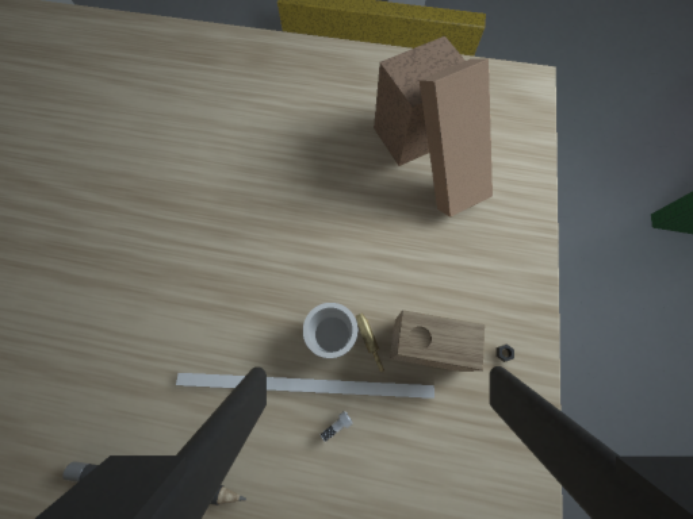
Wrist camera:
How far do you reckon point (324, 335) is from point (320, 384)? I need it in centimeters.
4.1
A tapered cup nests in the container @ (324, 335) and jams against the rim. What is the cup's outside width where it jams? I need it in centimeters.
3.6
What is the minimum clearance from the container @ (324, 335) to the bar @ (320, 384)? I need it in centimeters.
1.9
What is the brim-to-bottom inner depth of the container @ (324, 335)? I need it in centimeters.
3.1
